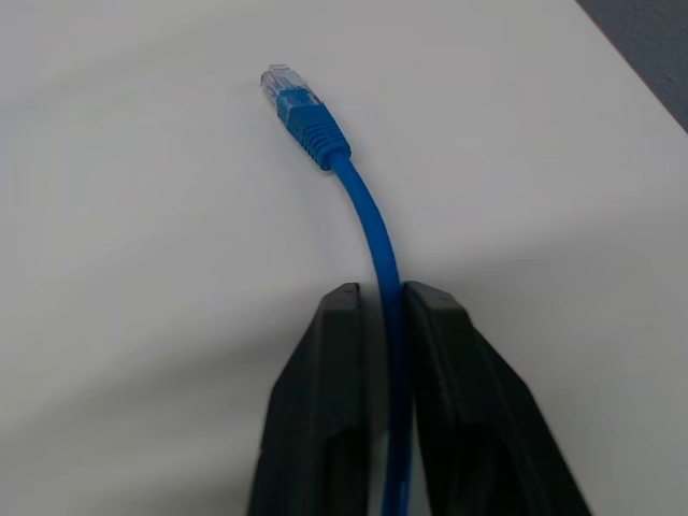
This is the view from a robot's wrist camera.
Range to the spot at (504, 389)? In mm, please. Maybe 65 millimetres.
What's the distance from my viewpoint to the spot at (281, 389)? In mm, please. Maybe 69 millimetres.
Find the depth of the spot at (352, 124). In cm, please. Approximately 11.7 centimetres.
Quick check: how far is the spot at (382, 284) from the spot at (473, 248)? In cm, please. Roughly 2.8 centimetres in a straight line.
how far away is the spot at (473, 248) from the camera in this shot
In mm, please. Its depth is about 102 millimetres.
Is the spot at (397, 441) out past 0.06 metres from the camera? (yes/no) yes
